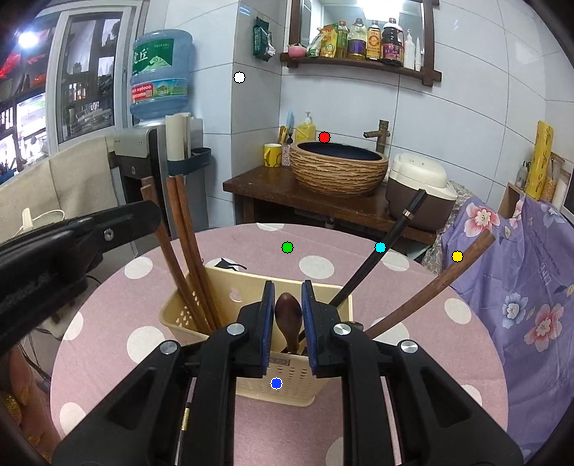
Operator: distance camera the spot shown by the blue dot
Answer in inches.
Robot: 6.5 in.
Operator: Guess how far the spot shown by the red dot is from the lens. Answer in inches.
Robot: It's 40.9 in away.
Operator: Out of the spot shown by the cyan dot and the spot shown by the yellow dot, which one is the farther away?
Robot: The spot shown by the yellow dot.
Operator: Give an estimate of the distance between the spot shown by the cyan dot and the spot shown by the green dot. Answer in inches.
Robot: roughly 13.4 in
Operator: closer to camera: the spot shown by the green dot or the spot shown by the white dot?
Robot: The spot shown by the green dot, I think.
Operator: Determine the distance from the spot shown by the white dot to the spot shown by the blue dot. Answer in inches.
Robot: Best guess: 37.3 in.
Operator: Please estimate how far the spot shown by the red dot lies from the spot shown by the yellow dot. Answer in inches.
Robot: About 32.5 in apart.
